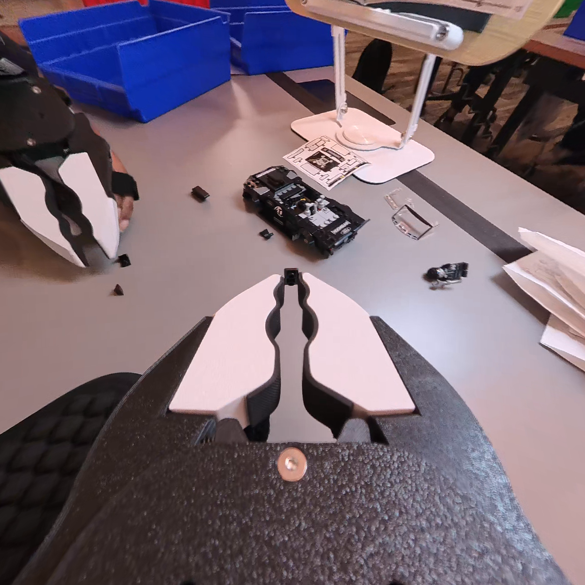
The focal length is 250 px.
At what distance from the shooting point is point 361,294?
259 millimetres

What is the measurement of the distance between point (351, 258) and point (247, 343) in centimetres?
22.7

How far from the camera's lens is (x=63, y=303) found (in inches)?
9.23

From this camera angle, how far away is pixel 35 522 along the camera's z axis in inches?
5.41

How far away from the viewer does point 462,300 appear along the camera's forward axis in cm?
26.2

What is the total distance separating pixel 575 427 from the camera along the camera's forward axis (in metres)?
0.20

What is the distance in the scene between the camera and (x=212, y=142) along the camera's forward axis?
1.348 ft

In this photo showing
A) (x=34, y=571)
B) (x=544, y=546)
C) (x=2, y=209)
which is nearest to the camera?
(x=34, y=571)

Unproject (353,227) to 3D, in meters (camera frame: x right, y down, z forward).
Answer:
(0.069, -0.074, 0.277)

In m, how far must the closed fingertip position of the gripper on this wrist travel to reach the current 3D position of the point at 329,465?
0.10

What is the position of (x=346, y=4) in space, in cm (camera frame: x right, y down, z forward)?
(6.4, -33.9, 28.8)

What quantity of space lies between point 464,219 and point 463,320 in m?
0.17

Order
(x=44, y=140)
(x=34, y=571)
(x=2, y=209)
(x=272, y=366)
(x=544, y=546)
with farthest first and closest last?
(x=2, y=209) > (x=44, y=140) > (x=544, y=546) > (x=272, y=366) > (x=34, y=571)

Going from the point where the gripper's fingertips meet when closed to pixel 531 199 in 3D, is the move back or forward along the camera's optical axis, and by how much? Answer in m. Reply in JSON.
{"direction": "forward", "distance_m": 0.228}

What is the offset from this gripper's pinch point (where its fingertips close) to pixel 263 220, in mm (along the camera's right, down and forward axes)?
(-37, -83, 169)

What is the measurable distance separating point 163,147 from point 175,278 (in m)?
0.27

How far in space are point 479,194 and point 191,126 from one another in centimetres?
48.9

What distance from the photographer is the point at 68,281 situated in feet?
0.81

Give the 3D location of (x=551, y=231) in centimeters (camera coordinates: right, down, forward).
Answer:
(35.2, -8.3, 33.3)

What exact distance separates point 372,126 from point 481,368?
1.478 feet

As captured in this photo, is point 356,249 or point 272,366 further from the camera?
point 356,249

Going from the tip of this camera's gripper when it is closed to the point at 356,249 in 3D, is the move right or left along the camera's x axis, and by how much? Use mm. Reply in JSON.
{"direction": "right", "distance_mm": 77}

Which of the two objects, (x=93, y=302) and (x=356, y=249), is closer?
(x=93, y=302)

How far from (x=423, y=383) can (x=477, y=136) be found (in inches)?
105.32

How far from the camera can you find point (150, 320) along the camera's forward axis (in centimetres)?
22.9

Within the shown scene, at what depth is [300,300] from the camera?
0.13 meters

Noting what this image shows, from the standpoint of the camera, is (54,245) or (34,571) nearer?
(34,571)
